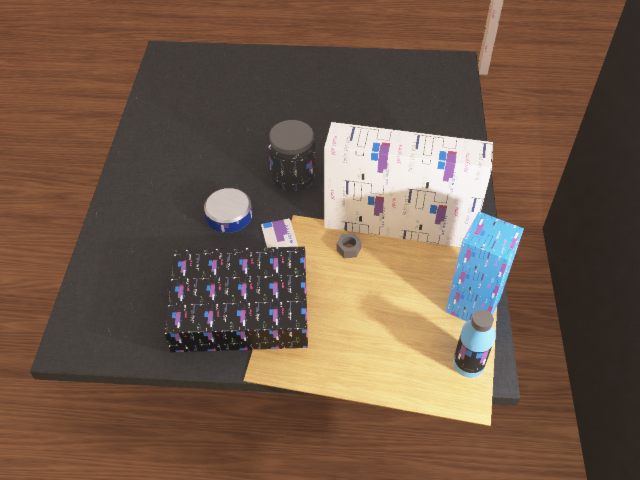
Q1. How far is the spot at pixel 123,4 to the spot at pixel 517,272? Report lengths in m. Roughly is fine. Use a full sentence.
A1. The Euclidean distance from the spot at pixel 123,4 to the spot at pixel 517,272 measures 1.9 m.

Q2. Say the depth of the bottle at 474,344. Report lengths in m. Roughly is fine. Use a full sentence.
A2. In this image, the depth of the bottle at 474,344 is roughly 1.0 m.

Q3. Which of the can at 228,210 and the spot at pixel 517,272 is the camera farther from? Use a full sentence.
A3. Of the can at 228,210 and the spot at pixel 517,272, the more remote from the camera is the spot at pixel 517,272.

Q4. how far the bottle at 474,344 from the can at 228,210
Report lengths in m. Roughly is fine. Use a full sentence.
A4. Going straight from the bottle at 474,344 to the can at 228,210 covers 0.5 m.

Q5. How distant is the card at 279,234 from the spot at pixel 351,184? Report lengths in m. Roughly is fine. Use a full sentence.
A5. The vector from the spot at pixel 351,184 to the card at 279,234 has a length of 0.2 m.

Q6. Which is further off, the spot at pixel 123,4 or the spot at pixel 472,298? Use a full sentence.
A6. Between the spot at pixel 472,298 and the spot at pixel 123,4, the one that lies farther from the camera is the spot at pixel 123,4.

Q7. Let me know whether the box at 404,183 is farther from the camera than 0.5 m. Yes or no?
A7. yes

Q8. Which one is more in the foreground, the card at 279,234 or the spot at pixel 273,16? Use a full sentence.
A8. Of the card at 279,234 and the spot at pixel 273,16, the shallower in depth is the card at 279,234.

